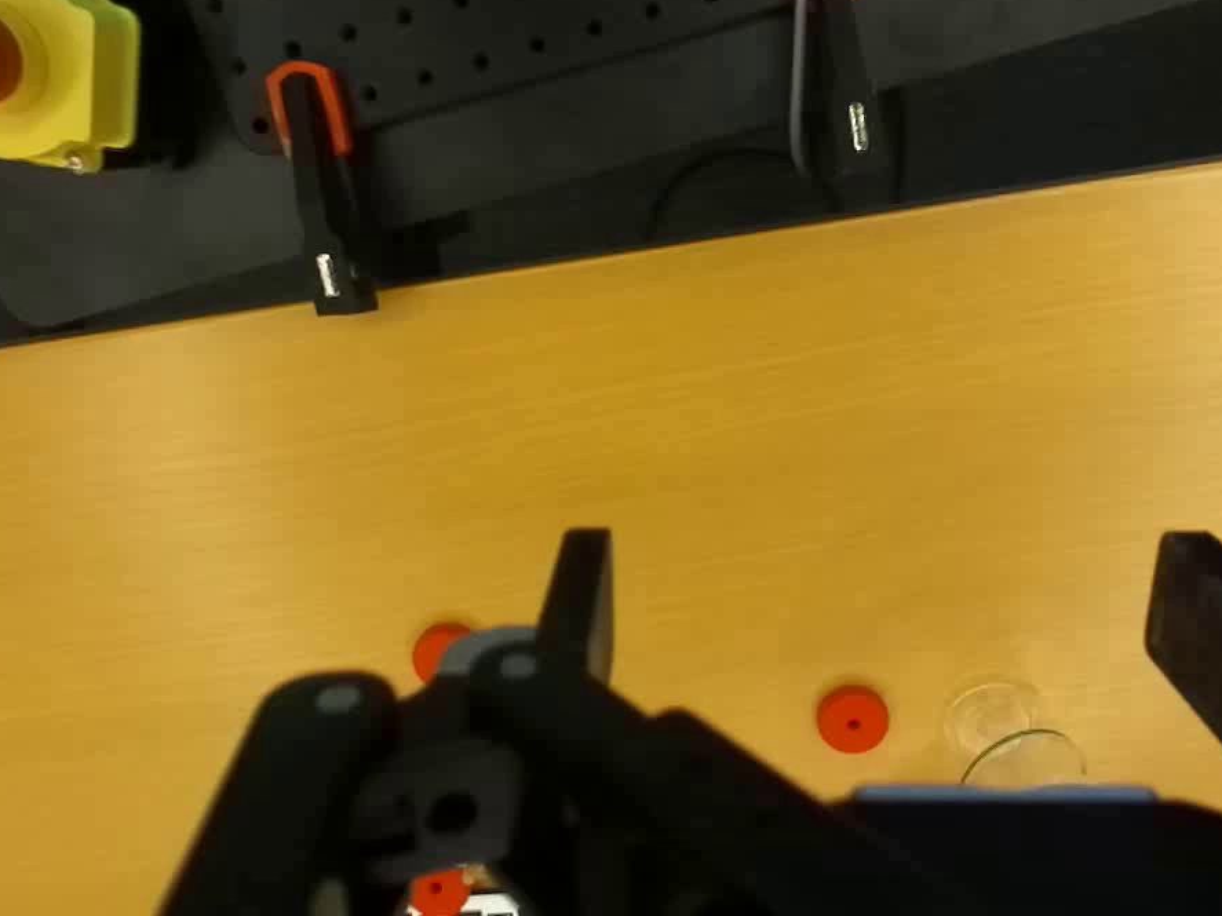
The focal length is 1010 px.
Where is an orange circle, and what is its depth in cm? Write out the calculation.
Position in the image: (852, 714)
Edge pixels: (816, 719), (889, 719)
Size in the image = 889 - 816 = 73 px
Actual size ≈ 3.8 cm
Depth = focal length · actual size / size in the image = 1010 · 3.8 / 73 = 52.6 cm
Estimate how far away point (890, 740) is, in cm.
54.2
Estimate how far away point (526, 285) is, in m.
0.471
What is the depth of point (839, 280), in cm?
46.5
